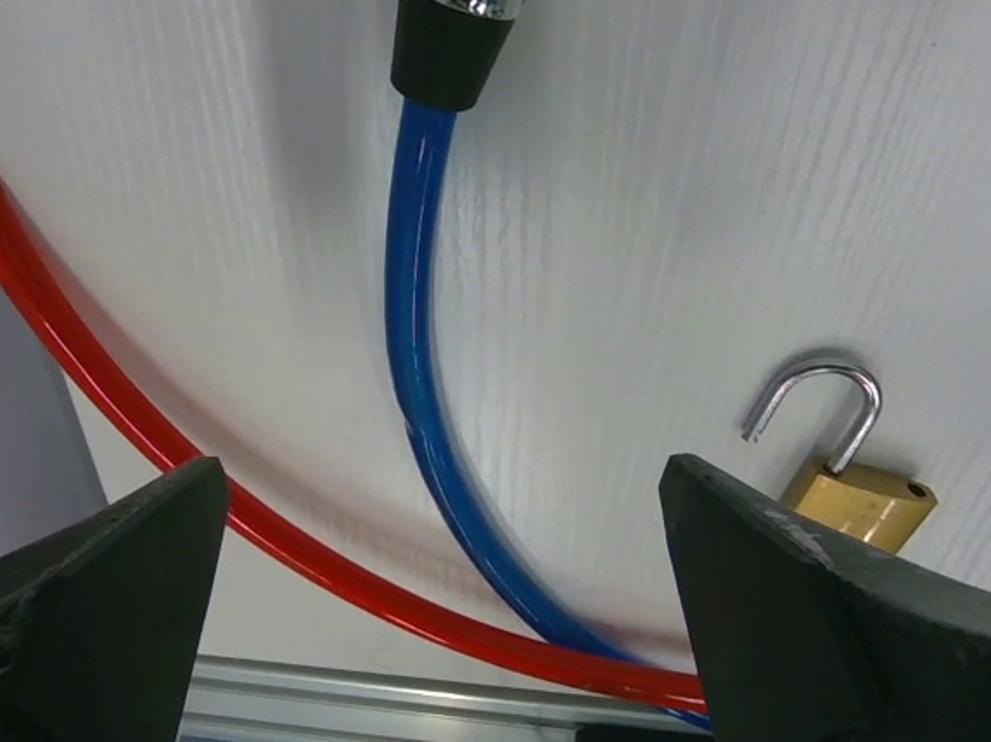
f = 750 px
the rectangular brass padlock at (867, 502) sideways correction	Right by 12.3 cm
